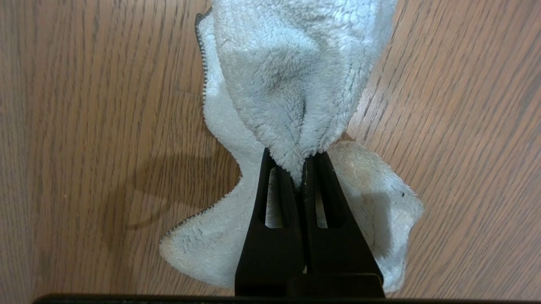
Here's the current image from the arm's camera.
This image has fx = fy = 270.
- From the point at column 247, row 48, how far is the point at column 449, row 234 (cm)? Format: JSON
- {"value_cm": 26.6}
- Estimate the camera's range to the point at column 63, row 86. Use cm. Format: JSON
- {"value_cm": 23.0}
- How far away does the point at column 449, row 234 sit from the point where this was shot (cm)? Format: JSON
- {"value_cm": 25.6}
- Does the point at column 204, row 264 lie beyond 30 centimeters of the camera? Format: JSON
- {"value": false}
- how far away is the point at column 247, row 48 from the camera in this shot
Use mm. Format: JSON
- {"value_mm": 105}
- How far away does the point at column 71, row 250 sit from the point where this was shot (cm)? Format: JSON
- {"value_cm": 28.1}
